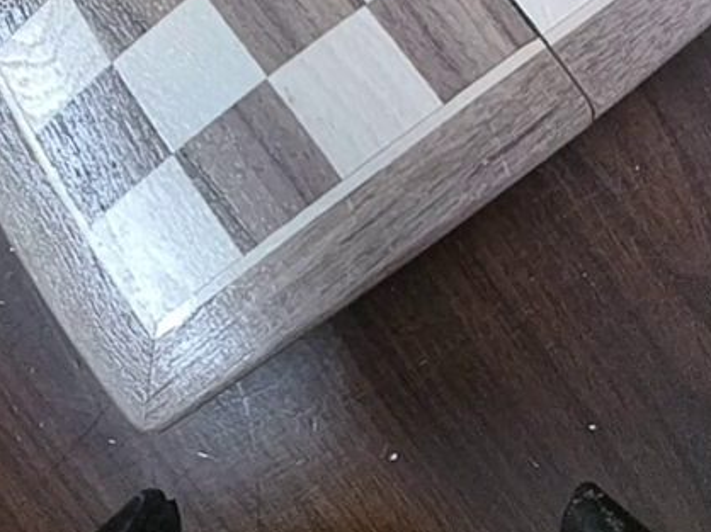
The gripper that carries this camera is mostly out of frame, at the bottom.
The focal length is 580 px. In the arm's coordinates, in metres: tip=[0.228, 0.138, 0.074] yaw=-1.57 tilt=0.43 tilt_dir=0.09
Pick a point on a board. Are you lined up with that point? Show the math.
Board: pixel (245, 48)
Going straight down, the gripper lands at: (377, 408)
Offset right in the image ≈ -0.029 m
Offset up in the image ≈ 0.096 m
Image right, in the arm's axes = (cos(yaw), sin(yaw)) = (cos(-1.57), sin(-1.57)) = (0.001, -1.000)
Image up, in the arm's axes = (-sin(yaw), cos(yaw)) = (1.000, 0.001)
Move = offset right × image right + offset up × image up = -0.029 × (0.001, -1.000) + 0.096 × (1.000, 0.001) = (0.096, 0.029) m
Goal = tip + move = (0.228, 0.138) + (0.096, 0.029) = (0.324, 0.167) m
Distance to move = √(0.096² + 0.029²) = 0.100 m
Lined up (within 0.02 m)? 0.100 ≥ 0.02, so no
